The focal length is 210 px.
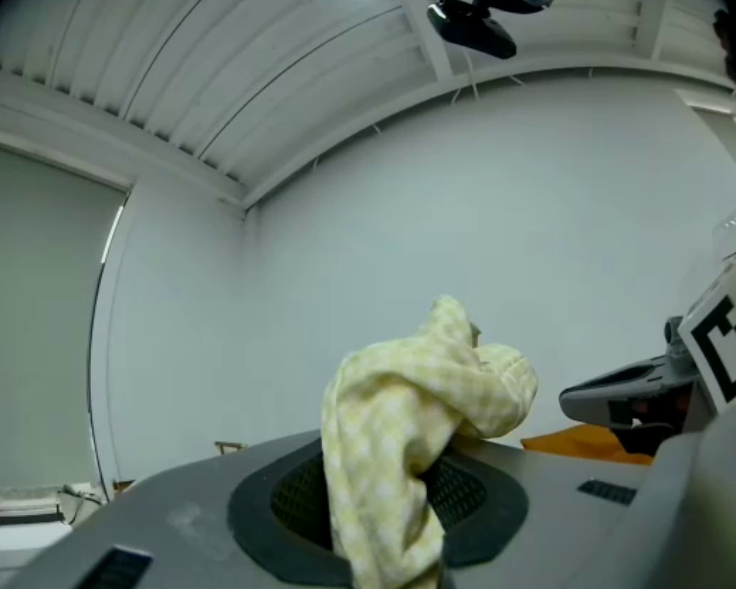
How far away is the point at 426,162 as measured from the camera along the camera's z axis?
1171mm

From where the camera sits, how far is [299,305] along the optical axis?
1288mm

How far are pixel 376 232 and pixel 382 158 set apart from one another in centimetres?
57.5

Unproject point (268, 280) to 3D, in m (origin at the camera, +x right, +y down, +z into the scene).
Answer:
(-0.718, -0.114, 1.478)

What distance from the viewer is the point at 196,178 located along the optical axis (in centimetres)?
127.3

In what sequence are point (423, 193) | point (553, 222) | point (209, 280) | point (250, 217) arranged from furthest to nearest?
point (250, 217), point (209, 280), point (423, 193), point (553, 222)

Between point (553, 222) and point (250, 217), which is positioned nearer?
point (553, 222)

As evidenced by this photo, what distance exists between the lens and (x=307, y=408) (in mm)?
1092

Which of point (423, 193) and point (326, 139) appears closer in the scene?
point (423, 193)

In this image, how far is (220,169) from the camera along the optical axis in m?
1.466

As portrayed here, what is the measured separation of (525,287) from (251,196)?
78.17 inches

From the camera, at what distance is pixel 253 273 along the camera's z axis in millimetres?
1571

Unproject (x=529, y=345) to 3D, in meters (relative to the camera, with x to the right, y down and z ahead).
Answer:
(0.663, 0.193, 0.737)

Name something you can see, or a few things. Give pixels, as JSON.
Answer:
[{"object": "cloth", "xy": [406, 440]}]

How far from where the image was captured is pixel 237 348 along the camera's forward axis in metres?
1.363

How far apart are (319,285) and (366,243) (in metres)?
0.369

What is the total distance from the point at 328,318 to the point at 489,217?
984 millimetres

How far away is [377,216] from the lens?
1208mm
